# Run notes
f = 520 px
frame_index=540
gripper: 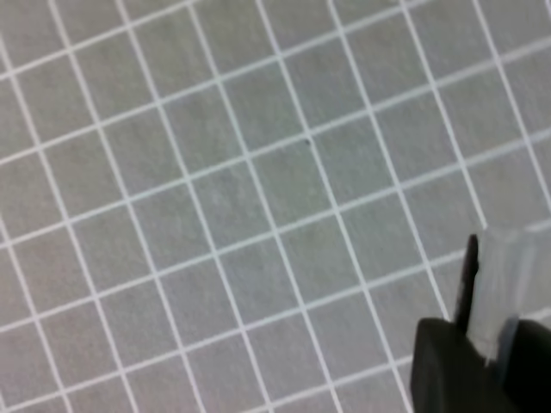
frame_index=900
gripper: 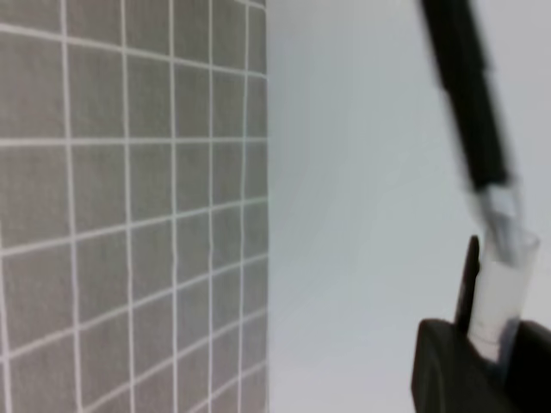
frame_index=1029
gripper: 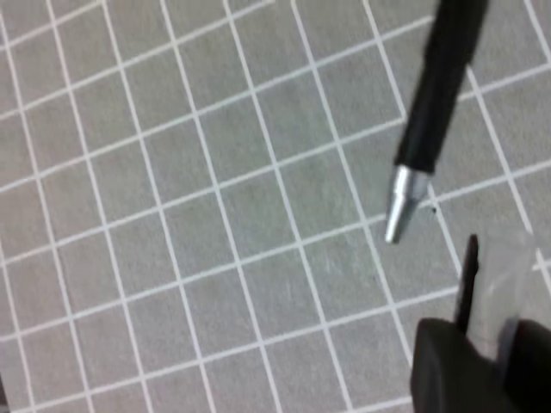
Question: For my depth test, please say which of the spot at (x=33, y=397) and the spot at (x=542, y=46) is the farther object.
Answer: spot at (x=33, y=397)

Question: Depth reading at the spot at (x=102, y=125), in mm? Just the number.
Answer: 338

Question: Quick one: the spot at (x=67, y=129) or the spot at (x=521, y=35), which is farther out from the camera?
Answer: spot at (x=67, y=129)

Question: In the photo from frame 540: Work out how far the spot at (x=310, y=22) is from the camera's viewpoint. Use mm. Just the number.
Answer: 299

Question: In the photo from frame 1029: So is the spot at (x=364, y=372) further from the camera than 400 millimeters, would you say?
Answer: Nope.

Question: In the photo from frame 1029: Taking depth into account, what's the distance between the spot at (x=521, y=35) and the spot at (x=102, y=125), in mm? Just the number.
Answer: 248

